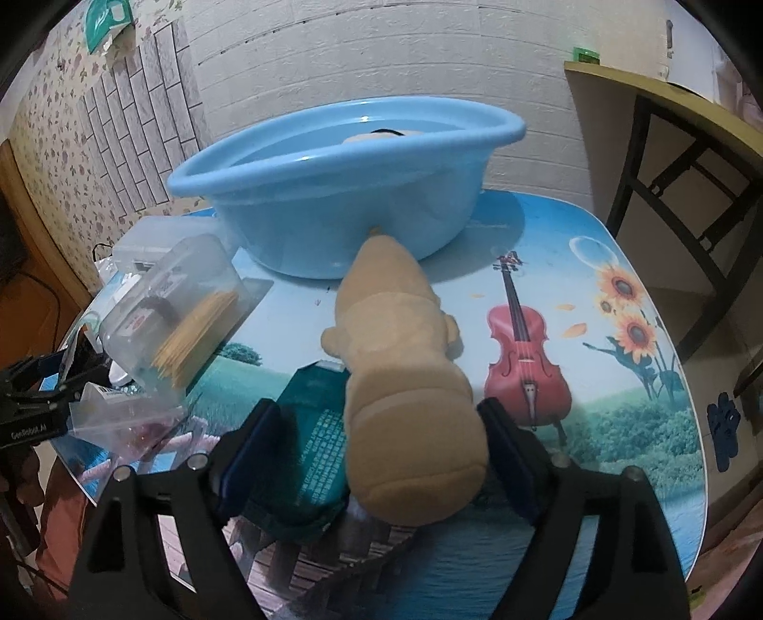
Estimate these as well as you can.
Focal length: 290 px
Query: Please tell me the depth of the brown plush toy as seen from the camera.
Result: about 7.1 cm
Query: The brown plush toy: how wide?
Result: about 3.7 cm
